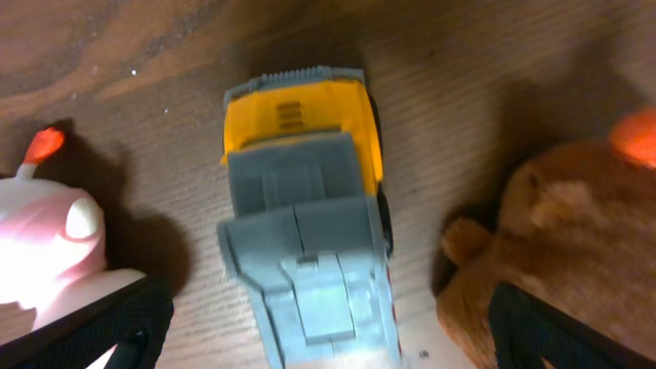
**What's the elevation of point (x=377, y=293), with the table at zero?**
Roughly 6.4 centimetres.

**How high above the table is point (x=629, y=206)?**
Roughly 5.5 centimetres.

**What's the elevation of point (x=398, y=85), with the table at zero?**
Roughly 0.0 centimetres.

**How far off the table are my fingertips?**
Roughly 7.7 centimetres.

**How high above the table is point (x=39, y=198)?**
Roughly 2.8 centimetres.

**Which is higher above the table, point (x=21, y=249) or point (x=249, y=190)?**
Point (x=249, y=190).

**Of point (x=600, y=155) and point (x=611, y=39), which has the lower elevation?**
Point (x=611, y=39).

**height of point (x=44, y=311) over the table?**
Roughly 3.6 centimetres.

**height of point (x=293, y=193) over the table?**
Roughly 7.0 centimetres.

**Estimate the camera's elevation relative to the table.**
Roughly 15.9 centimetres.

